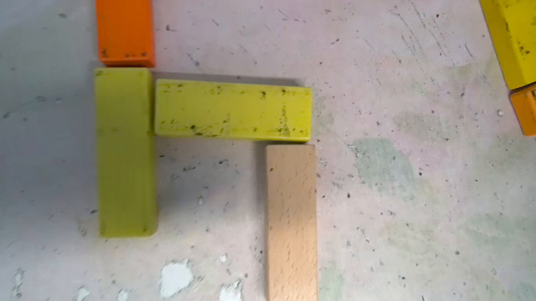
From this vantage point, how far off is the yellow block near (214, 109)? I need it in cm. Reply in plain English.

Somewhere near 17.6 centimetres.

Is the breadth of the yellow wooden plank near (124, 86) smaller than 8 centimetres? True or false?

true

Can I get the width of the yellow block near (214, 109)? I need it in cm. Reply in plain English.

Looks like 2.9 centimetres.

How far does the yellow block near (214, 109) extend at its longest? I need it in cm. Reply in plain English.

I'd say 8.8 centimetres.

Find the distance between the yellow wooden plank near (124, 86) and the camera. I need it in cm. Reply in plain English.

The camera is 17.2 centimetres from the yellow wooden plank near (124, 86).

